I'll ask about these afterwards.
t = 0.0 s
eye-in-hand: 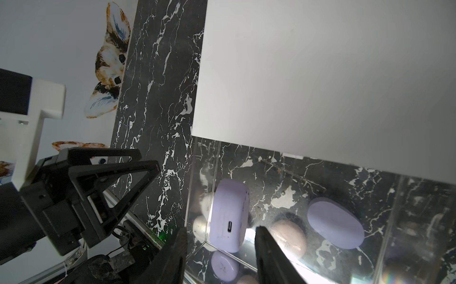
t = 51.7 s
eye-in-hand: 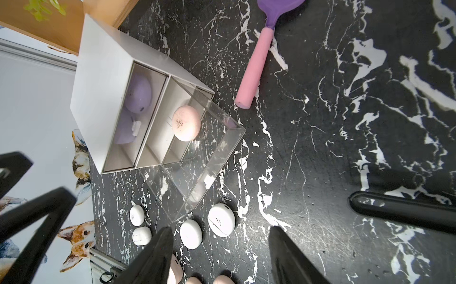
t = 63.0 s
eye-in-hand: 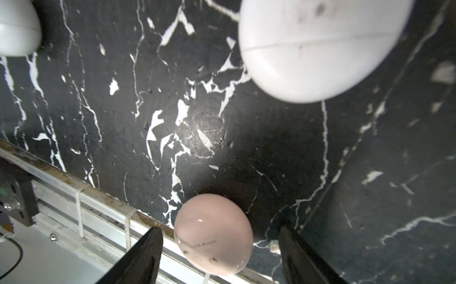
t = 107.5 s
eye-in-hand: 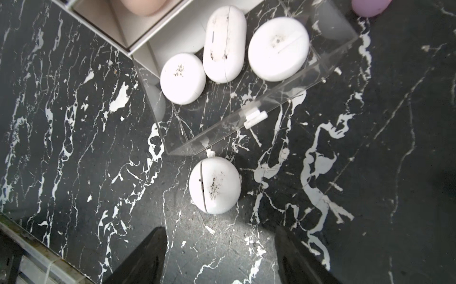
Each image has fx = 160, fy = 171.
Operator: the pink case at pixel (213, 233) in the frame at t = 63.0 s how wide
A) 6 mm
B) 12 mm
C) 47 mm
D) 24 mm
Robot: C
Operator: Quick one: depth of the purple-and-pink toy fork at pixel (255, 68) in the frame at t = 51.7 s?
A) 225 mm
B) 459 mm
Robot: A
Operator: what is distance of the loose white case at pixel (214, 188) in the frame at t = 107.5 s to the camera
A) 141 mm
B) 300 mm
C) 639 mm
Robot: A
